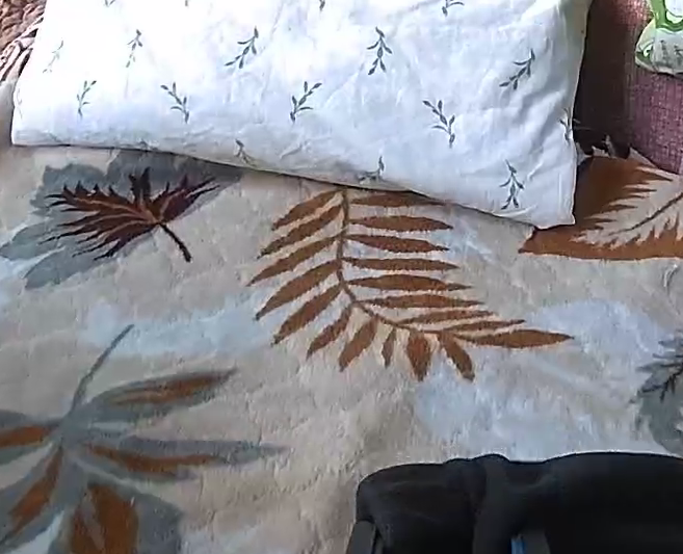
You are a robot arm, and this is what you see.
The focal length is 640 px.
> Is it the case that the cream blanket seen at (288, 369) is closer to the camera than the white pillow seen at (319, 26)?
Yes
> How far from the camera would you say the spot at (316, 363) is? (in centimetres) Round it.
It's roughly 29 centimetres from the lens.
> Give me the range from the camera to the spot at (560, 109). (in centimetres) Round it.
Close to 34 centimetres.
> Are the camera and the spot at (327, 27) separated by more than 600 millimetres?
No
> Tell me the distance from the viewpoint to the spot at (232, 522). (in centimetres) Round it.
Depth: 23 centimetres.
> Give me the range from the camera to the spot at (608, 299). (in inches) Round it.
Depth: 12 inches.
